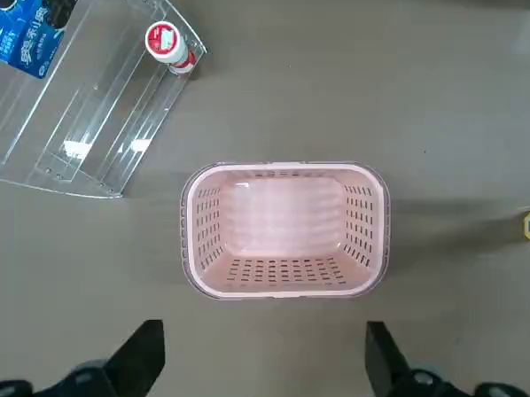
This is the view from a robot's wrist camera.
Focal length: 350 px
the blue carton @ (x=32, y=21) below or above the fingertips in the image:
above
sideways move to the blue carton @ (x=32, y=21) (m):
left by 0.28
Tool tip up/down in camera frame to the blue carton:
up
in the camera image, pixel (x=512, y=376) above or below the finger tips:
below
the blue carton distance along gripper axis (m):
0.25
